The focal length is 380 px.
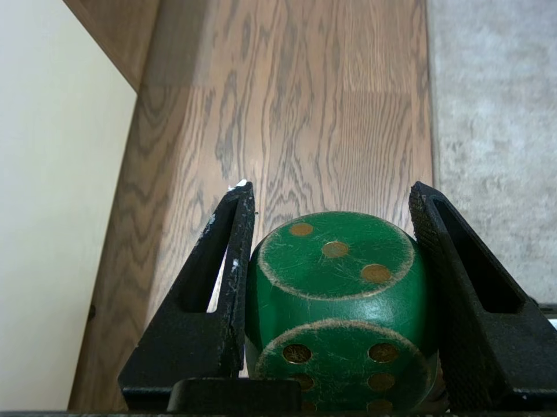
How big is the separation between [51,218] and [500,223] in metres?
0.664

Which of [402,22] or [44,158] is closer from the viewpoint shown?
[44,158]

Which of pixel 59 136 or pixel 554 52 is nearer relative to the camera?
pixel 59 136

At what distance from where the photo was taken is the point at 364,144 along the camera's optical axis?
689 millimetres

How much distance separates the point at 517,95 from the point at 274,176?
0.479 metres

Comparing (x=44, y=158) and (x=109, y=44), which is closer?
(x=44, y=158)

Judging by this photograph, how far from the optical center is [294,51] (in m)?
0.741

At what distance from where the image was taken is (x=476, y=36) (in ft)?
2.353

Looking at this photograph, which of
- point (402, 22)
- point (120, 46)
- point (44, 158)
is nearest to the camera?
point (44, 158)

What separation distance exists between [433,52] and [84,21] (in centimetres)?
59.1

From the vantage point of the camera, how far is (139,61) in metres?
0.605

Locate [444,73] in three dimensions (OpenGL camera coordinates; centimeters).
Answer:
(31.4, 25.6, -70.4)

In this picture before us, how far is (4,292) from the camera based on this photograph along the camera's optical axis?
0.375m

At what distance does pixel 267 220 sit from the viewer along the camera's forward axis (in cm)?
66.2

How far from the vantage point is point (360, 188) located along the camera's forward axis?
2.200 ft

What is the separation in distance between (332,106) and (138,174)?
0.377 metres

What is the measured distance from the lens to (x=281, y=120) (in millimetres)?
710

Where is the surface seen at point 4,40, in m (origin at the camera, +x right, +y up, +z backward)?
(-0.239, 0.147, -0.347)

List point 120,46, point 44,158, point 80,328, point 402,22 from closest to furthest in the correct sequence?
point 44,158
point 80,328
point 120,46
point 402,22

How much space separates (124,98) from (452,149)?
1.801 feet

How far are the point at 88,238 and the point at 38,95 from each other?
0.631 feet

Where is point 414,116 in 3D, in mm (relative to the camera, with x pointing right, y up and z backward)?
(253, 171, -693)

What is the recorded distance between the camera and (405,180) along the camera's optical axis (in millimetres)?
663
